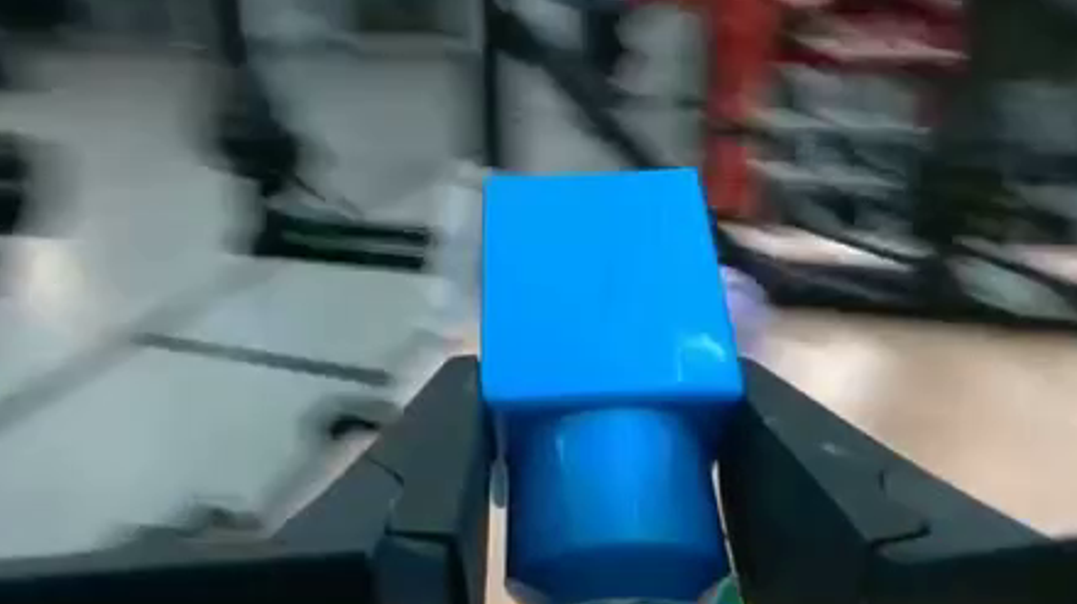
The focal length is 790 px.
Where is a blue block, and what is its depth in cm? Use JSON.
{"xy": [610, 355], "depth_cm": 9.2}
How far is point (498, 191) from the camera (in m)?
0.109
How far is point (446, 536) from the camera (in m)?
0.066
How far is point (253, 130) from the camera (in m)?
0.731
